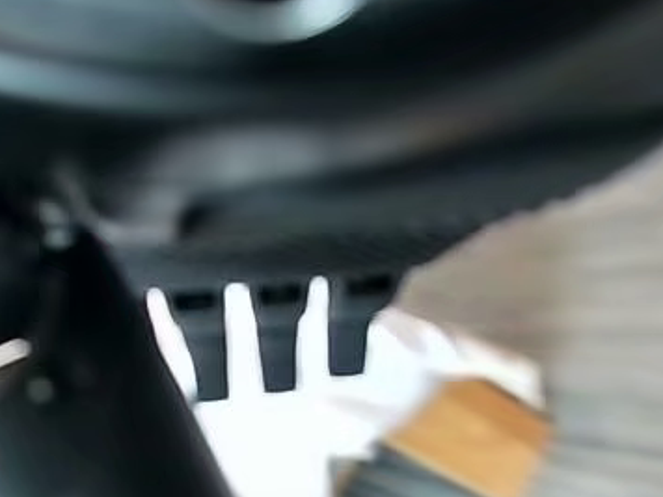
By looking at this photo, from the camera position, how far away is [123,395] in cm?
5.8

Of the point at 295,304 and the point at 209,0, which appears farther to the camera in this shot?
the point at 295,304

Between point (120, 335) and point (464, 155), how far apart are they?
0.04 m

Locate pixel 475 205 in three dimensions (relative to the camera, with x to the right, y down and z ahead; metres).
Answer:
(0.017, -0.005, 0.069)

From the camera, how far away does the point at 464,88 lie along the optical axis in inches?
2.24

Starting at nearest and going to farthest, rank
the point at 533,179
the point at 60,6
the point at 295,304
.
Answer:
1. the point at 60,6
2. the point at 533,179
3. the point at 295,304

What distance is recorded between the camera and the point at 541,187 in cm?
7.0

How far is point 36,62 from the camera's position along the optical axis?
4.8 centimetres

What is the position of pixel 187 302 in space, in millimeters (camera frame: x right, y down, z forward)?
(-35, 13, 135)

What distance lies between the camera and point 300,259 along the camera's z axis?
0.09 metres

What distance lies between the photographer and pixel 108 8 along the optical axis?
0.156 feet

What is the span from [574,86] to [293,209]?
1.17 inches

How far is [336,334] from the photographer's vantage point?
0.15m

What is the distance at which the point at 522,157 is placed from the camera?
66mm

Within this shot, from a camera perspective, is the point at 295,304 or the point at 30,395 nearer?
the point at 30,395

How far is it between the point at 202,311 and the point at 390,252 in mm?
64

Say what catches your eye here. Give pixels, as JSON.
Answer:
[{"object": "wooden bed leg", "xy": [472, 436]}]
